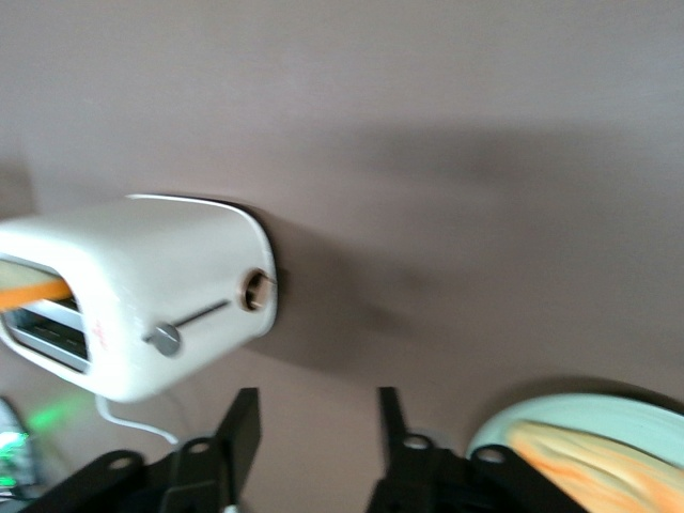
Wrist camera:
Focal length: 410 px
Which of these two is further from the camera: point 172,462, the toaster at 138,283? toaster at 138,283
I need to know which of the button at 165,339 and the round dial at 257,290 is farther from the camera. round dial
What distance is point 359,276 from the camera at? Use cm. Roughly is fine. 36
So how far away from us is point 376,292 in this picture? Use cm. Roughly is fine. 35
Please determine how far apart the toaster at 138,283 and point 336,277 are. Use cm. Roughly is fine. 16
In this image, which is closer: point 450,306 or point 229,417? point 229,417
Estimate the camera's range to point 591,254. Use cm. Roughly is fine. 27
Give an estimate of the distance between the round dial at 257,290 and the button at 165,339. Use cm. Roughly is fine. 10
